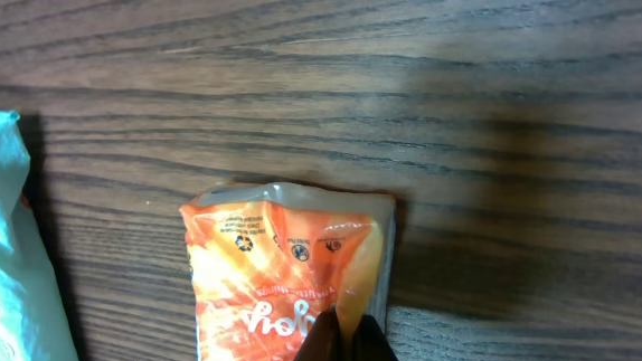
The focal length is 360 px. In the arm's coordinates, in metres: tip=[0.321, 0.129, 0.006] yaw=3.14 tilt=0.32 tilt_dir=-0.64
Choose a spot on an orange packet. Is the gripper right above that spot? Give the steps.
Orange packet: at (289, 241)
Where the gripper would land: (350, 332)
Gap right in the image ≈ -0.015 m
Gap up in the image ≈ 0.025 m
Image right, in the arm's axes = (cos(yaw), sin(yaw)) = (cos(3.14), sin(3.14)) = (-1.000, 0.002)
Image up, in the arm's axes = (-sin(yaw), cos(yaw)) = (-0.002, -1.000)
Move = gap right × image right + gap up × image up = -0.015 × (-1.000, 0.002) + 0.025 × (-0.002, -1.000) = (0.015, -0.025) m
Target = tip + move = (0.321, 0.129) + (0.015, -0.025) = (0.336, 0.104) m
Length of the move = √(0.015² + (-0.025)²) = 0.029 m
Lined up (within 0.02 m)? 0.029 ≥ 0.02, so no
